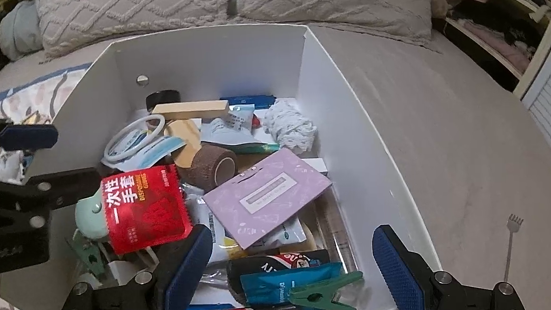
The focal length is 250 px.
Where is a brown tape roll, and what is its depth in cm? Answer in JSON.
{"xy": [213, 166], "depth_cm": 20.0}
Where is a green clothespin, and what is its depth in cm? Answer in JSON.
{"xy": [319, 295], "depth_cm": 13.8}
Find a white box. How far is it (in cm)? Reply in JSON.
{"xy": [207, 63], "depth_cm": 28.5}
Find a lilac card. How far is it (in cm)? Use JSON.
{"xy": [268, 193], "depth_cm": 20.2}
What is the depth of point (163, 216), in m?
0.157
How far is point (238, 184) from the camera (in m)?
0.208
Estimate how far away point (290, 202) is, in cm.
19.5
